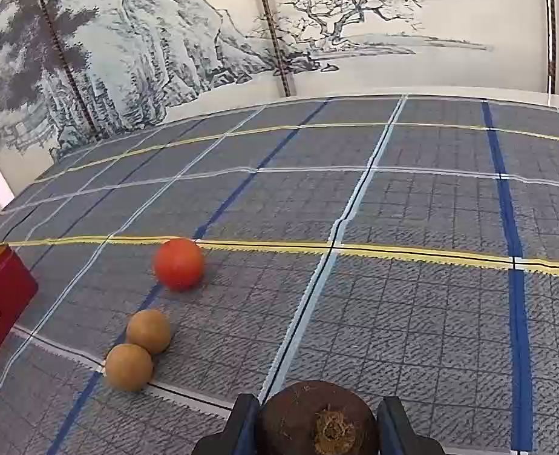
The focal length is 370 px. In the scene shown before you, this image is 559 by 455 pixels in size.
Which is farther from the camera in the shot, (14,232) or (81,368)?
(14,232)

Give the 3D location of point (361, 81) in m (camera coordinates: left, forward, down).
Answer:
(-0.142, 0.642, -0.275)

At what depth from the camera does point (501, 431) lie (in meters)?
0.103

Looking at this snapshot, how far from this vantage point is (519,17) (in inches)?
18.03

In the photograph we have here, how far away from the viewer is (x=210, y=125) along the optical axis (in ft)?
1.776

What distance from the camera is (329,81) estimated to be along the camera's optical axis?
0.666 m

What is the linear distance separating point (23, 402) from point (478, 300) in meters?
0.271

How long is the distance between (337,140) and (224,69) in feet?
1.491

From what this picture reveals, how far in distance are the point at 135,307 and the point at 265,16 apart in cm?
61.1

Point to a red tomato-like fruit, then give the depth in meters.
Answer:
(177,263), 0.210 meters

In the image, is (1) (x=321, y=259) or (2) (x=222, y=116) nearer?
(1) (x=321, y=259)

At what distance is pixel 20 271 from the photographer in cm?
27.4

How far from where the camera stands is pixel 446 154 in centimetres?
29.2

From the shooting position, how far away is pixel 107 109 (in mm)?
806

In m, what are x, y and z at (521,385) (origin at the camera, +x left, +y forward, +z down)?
(-0.096, 0.115, 0.058)

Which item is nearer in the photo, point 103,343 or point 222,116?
point 103,343

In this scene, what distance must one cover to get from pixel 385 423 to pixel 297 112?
0.440 m

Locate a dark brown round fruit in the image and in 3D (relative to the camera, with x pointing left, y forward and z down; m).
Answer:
(318, 442), at (-0.011, 0.097, 0.063)

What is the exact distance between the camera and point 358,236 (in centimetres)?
22.2
